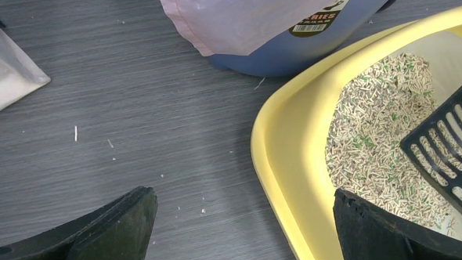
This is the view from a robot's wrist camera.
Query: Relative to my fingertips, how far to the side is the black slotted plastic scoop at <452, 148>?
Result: Right by 7.8 inches
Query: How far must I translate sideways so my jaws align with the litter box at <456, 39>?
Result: Right by 8.5 inches
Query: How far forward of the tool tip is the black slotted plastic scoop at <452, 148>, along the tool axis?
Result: 4.4 inches
